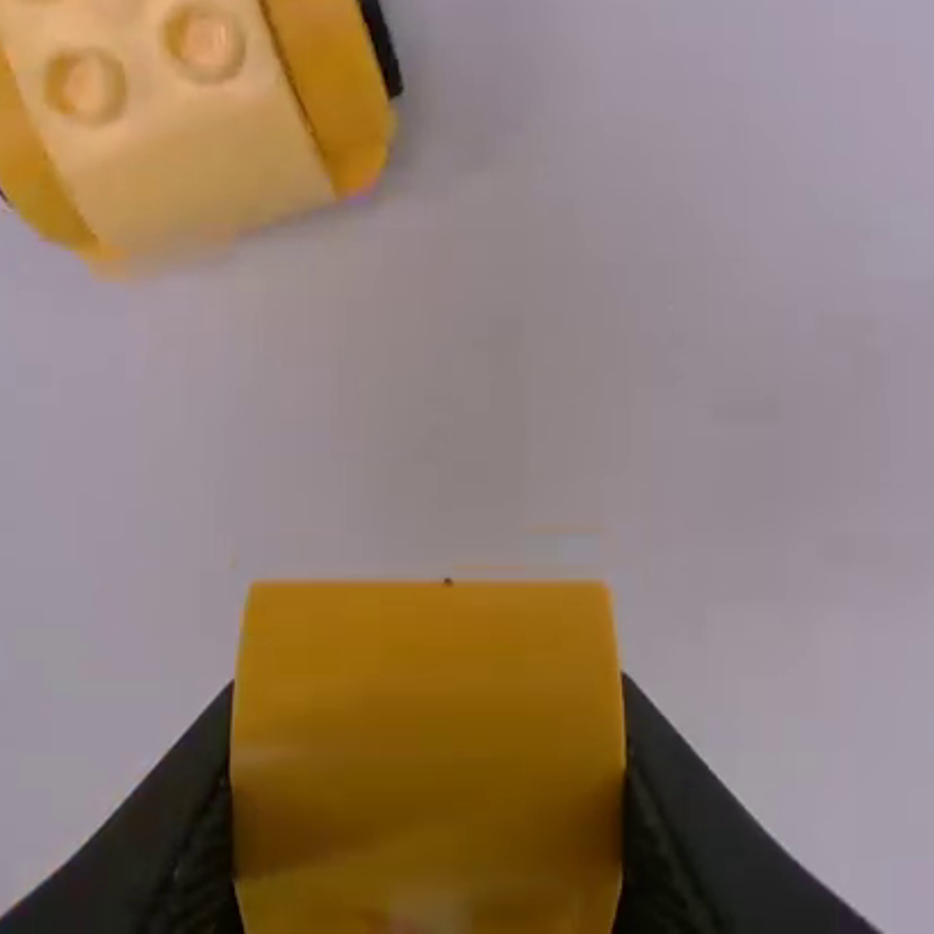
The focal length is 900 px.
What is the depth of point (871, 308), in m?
0.163
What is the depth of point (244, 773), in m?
0.075
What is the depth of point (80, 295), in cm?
15.7
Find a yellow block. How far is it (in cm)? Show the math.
Position in the image: (429, 730)
Opposite edges: (231, 758), (623, 758)
Span in pixels = 623 - 231 = 392 px
Actual span ≈ 3.3 cm
Distance from the camera = focal length × actual span / span in pixels = 900 × 3.3 / 392 = 7.6 cm
